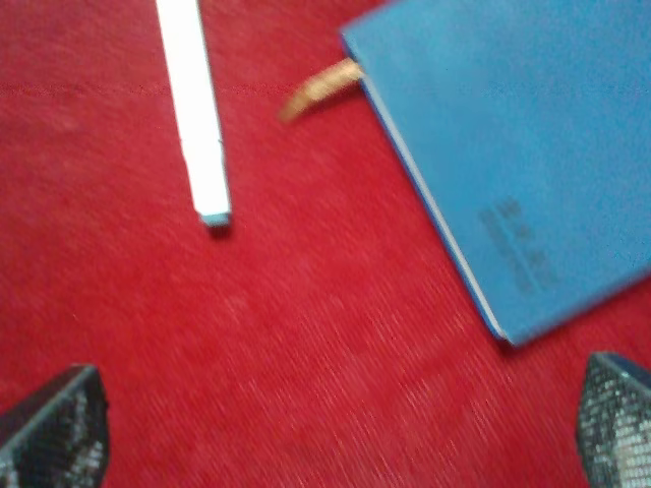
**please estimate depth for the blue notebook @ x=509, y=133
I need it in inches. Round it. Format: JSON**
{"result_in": 11}

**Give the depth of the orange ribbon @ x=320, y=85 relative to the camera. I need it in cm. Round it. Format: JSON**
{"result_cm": 28}

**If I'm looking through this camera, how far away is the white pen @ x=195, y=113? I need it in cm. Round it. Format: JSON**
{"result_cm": 28}

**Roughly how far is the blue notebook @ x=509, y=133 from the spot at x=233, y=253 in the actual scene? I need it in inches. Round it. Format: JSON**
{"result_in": 5}

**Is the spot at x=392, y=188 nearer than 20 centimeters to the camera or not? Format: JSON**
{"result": false}

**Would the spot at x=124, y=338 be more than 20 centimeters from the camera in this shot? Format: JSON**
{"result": true}

